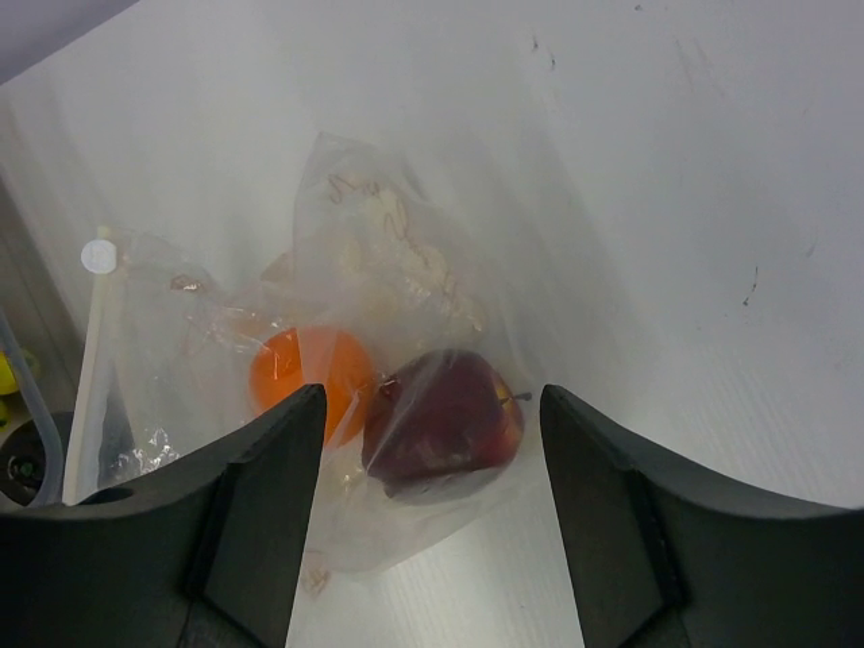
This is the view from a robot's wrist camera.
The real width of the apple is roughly 3.3 inches.
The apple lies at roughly 11.0 inches from the camera.
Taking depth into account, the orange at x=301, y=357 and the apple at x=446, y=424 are 3.6 inches apart.
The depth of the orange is 11.9 inches.
